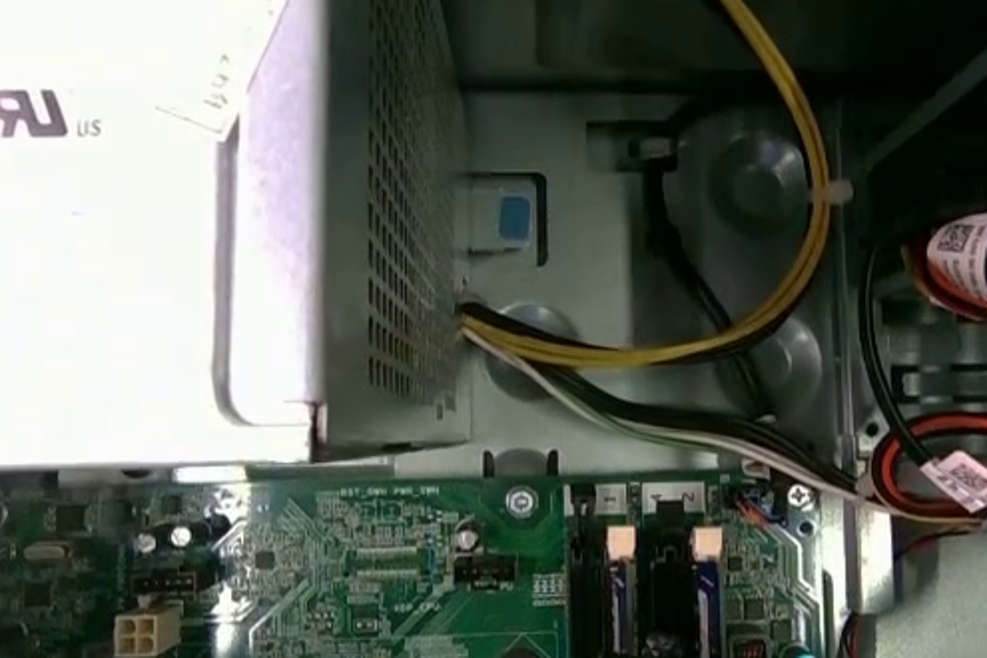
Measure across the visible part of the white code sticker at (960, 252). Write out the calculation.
True size: about 1.4 cm
Opposite edges: (960, 287), (962, 217)
Size in the image = sqrt((962 - 960)^2 + (287 - 217)^2) = 70 px
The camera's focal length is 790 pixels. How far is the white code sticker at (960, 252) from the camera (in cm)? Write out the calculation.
Distance = focal length * true size / size in the image = 790 * 1.4 / 70 = 15.8 cm
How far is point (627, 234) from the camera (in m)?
0.223
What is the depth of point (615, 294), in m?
0.222
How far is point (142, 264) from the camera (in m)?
0.064
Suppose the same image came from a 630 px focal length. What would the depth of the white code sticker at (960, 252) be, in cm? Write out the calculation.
Distance = focal length * true size / size in the image = 630 * 1.4 / 70 = 12.6 cm
